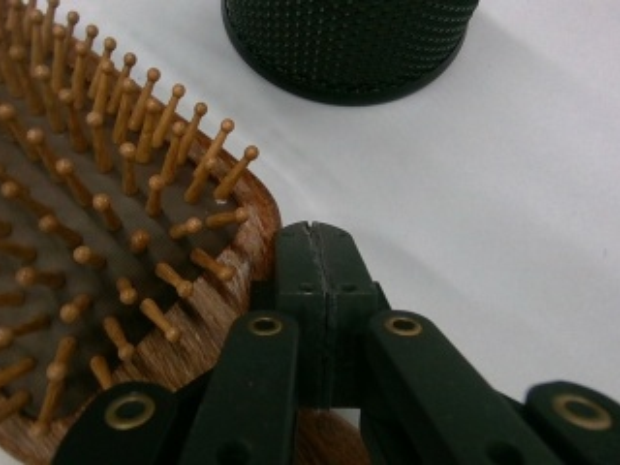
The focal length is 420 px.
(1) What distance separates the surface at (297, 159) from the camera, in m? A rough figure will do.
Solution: Approximately 0.13m
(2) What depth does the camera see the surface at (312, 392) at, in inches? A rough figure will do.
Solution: Approximately 3in
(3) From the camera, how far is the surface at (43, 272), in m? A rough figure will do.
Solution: Approximately 0.08m
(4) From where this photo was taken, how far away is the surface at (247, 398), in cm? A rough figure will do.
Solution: Approximately 5cm
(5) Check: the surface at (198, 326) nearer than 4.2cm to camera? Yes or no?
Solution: No
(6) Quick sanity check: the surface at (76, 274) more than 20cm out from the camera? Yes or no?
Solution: No
